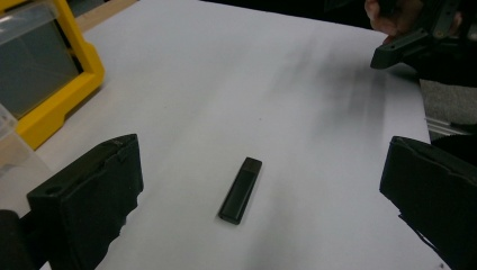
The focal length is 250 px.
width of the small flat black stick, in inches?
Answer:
0.7 inches
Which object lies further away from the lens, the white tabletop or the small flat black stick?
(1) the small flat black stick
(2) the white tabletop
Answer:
(2)
